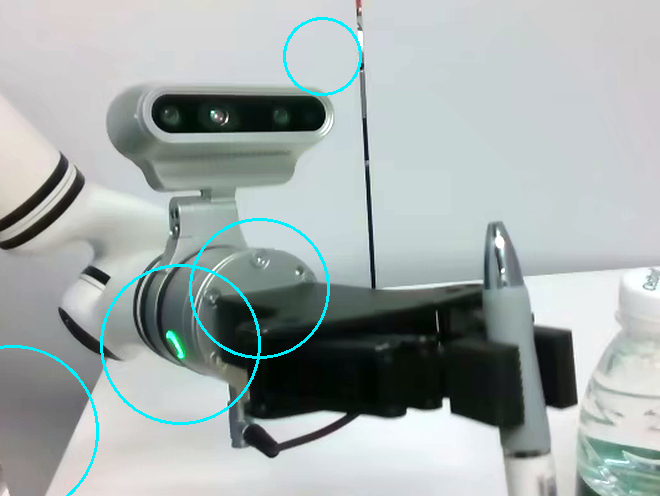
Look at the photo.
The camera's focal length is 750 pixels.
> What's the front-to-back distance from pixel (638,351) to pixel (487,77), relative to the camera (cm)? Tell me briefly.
By about 38.6 centimeters.
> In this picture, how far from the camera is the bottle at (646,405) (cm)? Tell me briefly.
It's 31.5 centimeters away.
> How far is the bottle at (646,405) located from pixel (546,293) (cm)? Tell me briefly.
The distance is about 40.7 centimeters.
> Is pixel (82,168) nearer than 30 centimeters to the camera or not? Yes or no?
no
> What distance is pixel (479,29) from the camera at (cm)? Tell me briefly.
I'd say 68.5 centimeters.
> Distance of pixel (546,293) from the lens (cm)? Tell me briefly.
About 71.4 centimeters.
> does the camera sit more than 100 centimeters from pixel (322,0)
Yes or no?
no
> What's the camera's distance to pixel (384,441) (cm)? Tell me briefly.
The camera is 51.4 centimeters from pixel (384,441).
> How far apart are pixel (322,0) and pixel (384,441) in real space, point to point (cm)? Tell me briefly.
Close to 39.2 centimeters.
